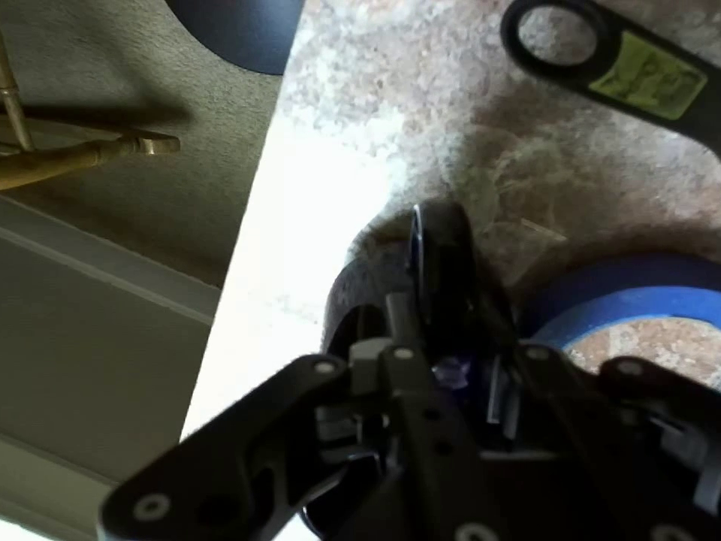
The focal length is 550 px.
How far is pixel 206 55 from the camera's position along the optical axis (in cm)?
77.9

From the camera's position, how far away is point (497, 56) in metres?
0.20

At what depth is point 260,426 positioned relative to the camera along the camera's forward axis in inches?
3.91

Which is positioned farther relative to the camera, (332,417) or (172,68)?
(172,68)

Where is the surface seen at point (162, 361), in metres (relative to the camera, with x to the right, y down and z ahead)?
(-0.310, 0.142, 0.848)

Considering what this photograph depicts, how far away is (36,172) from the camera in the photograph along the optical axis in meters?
0.63

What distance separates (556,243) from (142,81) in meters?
0.77

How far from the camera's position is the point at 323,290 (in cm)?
26.5

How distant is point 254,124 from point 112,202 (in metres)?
0.32

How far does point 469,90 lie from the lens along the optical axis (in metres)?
0.20

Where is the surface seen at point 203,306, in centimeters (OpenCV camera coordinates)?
(-27.9, 6.4, 96.2)

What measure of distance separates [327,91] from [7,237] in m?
0.92

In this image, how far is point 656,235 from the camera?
0.22 meters

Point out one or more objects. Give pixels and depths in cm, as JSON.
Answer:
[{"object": "blue tape roll", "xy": [670, 301], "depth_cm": 20.6}]

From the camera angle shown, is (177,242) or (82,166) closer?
(82,166)

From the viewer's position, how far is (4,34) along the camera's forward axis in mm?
825

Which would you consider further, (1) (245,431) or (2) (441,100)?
(2) (441,100)
